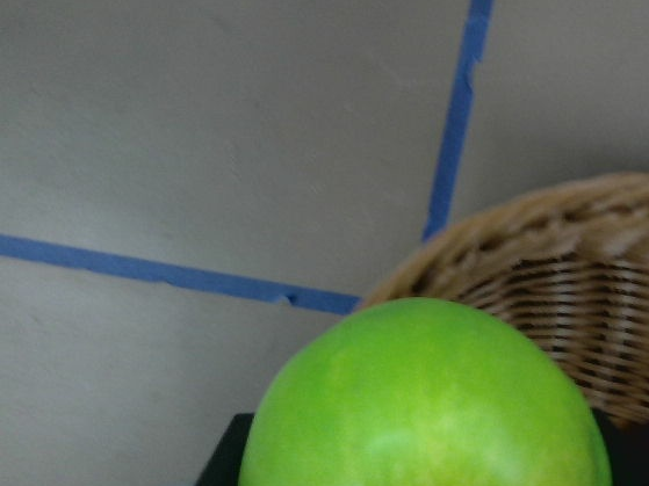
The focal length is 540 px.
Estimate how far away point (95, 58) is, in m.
0.231
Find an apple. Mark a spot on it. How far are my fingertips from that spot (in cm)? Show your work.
Where the fingertips would meet: at (413, 425), depth ≈ 16.0 cm
Apple: at (422, 404), depth ≈ 13.1 cm
Forward = object depth - fingertip depth = 13.1 - 16.0 = -2.9 cm
Right of the fingertips ≈ 0.0 cm
Down from the fingertips ≈ -1.6 cm
Total distance = √(forward² + right² + down²) = √((-2.9)² + 0.0² + (-1.6)²) = 3.3 cm
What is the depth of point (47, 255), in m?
0.243
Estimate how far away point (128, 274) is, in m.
0.245
